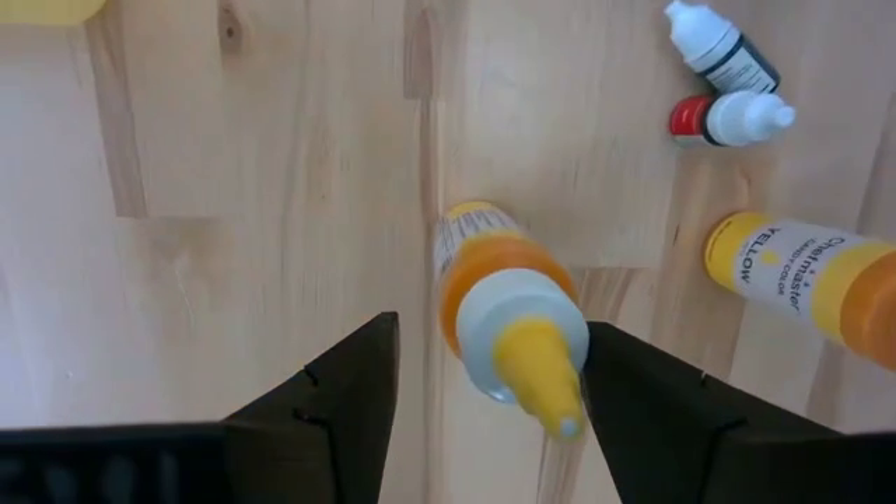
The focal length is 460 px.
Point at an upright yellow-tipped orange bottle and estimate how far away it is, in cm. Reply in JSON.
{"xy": [504, 315], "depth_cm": 9.0}
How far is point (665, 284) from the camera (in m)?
0.20
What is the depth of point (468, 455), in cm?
21.3
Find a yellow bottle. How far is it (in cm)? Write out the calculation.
Location: (805, 273)
Opposite edges: (795, 315), (838, 230)
Apparent size = sqrt((838 - 795)^2 + (315 - 230)^2) = 95 px
True size ≈ 3.1 cm
Distance from the camera = focal length * true size / apparent size = 460 * 3.1 / 95 = 15.0 cm
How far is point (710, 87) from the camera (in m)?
0.17
